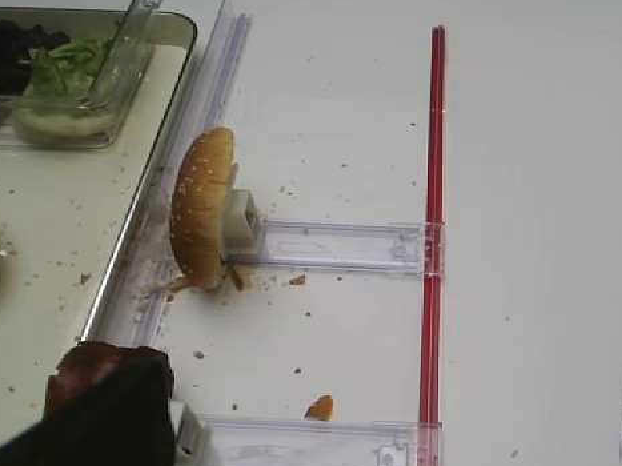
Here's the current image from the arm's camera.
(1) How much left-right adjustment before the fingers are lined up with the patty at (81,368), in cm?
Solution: Left by 14.1 centimeters
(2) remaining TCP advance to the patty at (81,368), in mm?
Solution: 153 millimeters
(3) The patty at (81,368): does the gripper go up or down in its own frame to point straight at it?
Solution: Down
